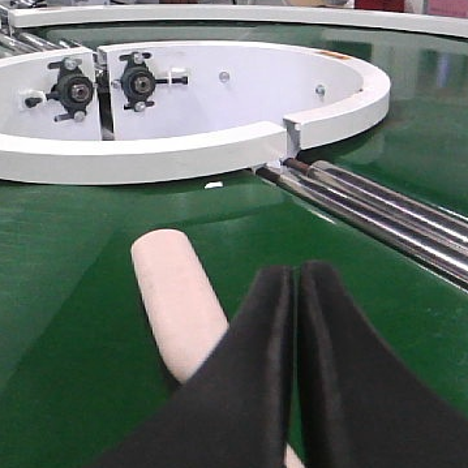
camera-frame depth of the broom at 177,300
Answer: Roughly 35.8 cm
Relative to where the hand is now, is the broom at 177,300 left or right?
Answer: Left
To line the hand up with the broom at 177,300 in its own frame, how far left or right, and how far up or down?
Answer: Left: 5.9 cm, then down: 13.6 cm
